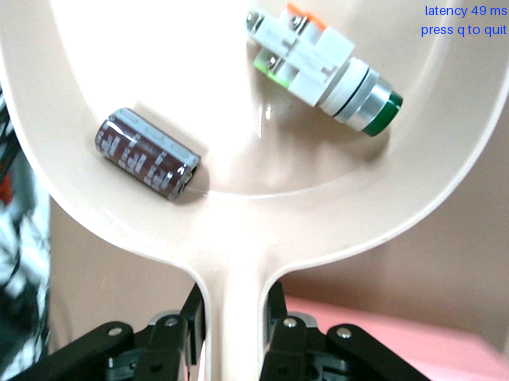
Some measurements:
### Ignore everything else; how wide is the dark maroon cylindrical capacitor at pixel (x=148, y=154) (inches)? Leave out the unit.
1.2

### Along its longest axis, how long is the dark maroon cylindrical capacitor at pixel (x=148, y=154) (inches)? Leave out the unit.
2.2

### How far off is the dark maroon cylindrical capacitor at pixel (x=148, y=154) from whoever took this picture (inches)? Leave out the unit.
6.9

